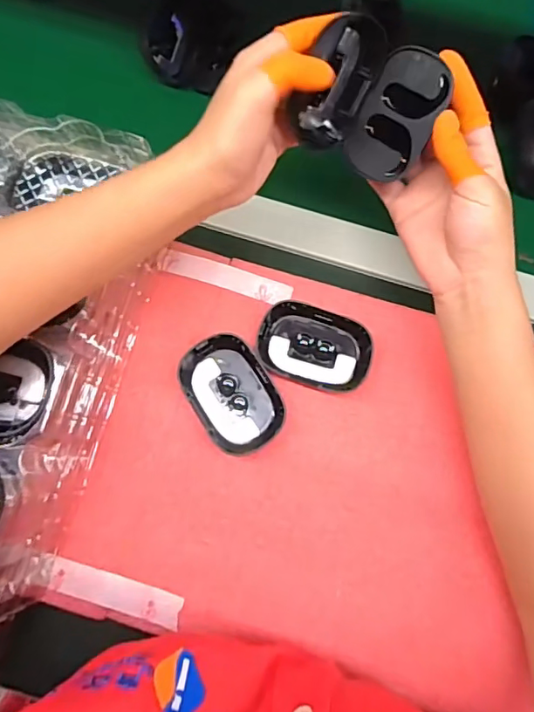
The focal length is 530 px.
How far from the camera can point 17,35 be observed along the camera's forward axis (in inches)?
21.60

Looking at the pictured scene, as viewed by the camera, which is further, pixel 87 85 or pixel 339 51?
pixel 87 85

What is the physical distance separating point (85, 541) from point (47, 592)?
1.45 inches

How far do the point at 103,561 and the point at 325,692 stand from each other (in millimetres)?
181

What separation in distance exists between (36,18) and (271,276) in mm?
402

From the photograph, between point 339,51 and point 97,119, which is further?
point 97,119

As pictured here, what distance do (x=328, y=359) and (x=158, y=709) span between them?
0.239 meters

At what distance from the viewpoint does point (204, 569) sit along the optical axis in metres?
0.401

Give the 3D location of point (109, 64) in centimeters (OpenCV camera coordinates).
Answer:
(-18.4, -34.1, 57.9)

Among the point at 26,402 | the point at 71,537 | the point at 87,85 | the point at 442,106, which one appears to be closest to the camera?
the point at 442,106

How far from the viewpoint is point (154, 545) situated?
40.4cm

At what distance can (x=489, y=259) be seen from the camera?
32.5cm

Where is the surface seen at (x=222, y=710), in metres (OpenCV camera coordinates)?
(-0.019, 0.161, 0.279)

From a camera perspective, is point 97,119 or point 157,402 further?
point 97,119

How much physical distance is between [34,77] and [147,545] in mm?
507

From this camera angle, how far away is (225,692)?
288 millimetres

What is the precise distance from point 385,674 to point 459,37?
68.0 cm

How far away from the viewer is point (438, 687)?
0.384m

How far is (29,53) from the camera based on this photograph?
0.557 metres

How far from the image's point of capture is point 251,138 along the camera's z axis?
0.294m

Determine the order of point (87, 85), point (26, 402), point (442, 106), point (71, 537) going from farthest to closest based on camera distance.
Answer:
point (87, 85) > point (71, 537) > point (26, 402) > point (442, 106)

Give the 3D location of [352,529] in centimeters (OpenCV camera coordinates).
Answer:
(6.3, 12.1, 40.6)

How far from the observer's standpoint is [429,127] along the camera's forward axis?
32.0cm
